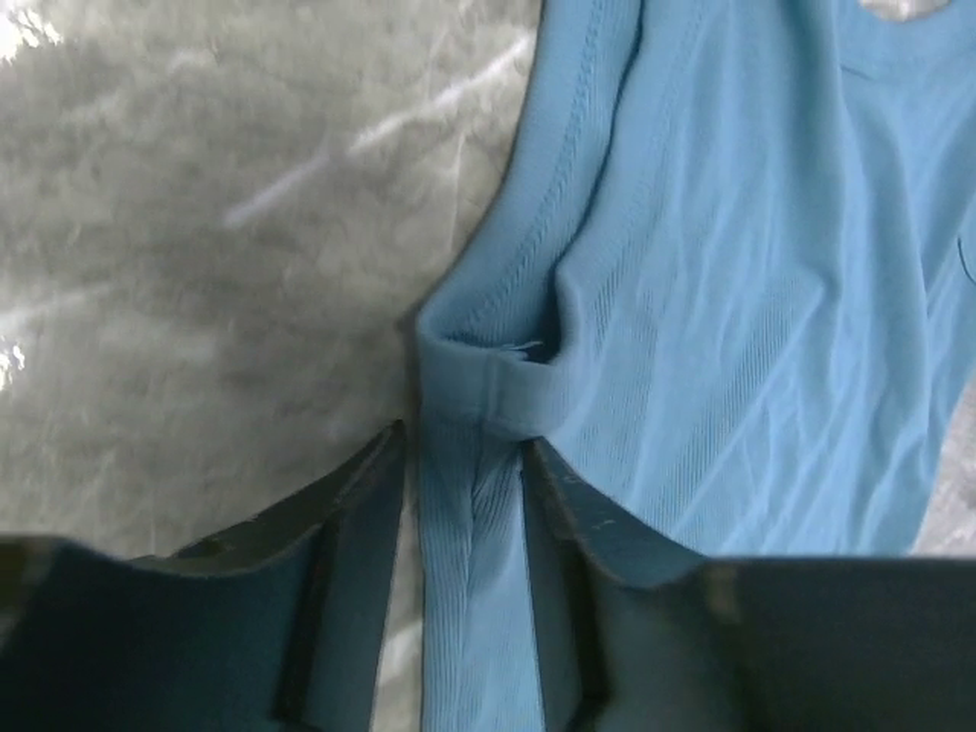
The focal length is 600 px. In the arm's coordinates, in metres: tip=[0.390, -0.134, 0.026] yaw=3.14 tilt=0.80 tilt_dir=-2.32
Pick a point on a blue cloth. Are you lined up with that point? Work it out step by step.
Blue cloth: pixel (709, 290)
Going straight down, the gripper lands at: (450, 432)
Error right in the picture ≈ 0.097 m
Error up in the picture ≈ 0.027 m
Picture right, in the arm's axes = (cos(yaw), sin(yaw)) = (cos(3.14), sin(3.14)) = (-1.000, 0.002)
Picture up, in the arm's axes = (-sin(yaw), cos(yaw)) = (-0.002, -1.000)
Move = error right × picture right + error up × picture up = 0.097 × (-1.000, 0.002) + 0.027 × (-0.002, -1.000) = (-0.097, -0.027) m
Target = tip + move = (0.390, -0.134) + (-0.097, -0.027) = (0.293, -0.161) m
Distance to move = √((-0.097)² + (-0.027)²) = 0.101 m
Lined up (within 0.02 m)? 0.101 ≥ 0.02, so no
